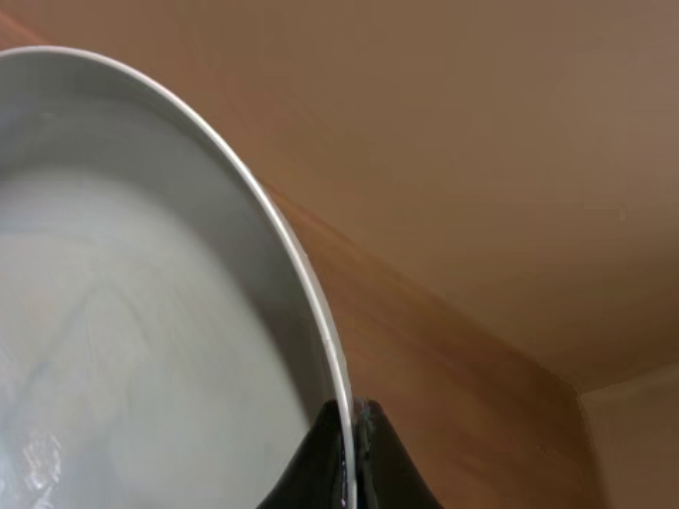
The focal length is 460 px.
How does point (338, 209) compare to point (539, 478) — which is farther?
point (539, 478)

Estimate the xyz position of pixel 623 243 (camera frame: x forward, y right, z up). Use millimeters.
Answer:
(577, 365, 14)

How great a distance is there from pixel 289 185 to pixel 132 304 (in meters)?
0.450

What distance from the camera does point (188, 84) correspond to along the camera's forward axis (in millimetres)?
477

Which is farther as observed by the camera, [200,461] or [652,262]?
[652,262]

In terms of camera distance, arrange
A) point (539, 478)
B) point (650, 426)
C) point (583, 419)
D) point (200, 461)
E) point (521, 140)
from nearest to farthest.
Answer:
point (200, 461)
point (521, 140)
point (539, 478)
point (650, 426)
point (583, 419)

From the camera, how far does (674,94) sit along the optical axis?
43.1 centimetres

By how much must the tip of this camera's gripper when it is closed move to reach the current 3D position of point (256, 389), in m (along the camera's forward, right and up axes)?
(0.020, -0.023, 0.001)

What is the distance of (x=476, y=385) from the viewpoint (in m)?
0.663

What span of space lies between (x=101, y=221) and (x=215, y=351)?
0.049 meters

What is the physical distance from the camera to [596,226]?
22.12 inches

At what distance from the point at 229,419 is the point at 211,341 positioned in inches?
0.79

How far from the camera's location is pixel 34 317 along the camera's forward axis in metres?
0.133

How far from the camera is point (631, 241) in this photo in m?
0.572

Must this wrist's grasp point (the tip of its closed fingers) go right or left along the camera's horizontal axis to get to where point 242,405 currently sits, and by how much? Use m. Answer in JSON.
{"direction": "left", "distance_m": 0.026}

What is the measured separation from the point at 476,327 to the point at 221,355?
0.680 m

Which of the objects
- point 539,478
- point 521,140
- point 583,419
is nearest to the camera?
point 521,140

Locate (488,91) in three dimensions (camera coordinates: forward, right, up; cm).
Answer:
(44.8, 14.8, 16.2)

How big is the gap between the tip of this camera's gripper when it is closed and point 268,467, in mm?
32

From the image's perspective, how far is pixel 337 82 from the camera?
45.9cm

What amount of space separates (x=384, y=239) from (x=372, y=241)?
0.015 m

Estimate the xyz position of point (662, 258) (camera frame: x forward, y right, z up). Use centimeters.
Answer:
(58.9, 42.6, -0.5)

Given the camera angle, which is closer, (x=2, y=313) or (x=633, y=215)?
(x=2, y=313)

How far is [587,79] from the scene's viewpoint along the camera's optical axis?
42.9cm

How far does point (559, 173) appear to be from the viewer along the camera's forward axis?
51.0 cm

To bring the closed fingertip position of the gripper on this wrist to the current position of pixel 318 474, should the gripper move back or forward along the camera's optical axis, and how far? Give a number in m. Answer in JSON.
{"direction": "back", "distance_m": 0.031}

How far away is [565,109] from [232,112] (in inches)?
13.60
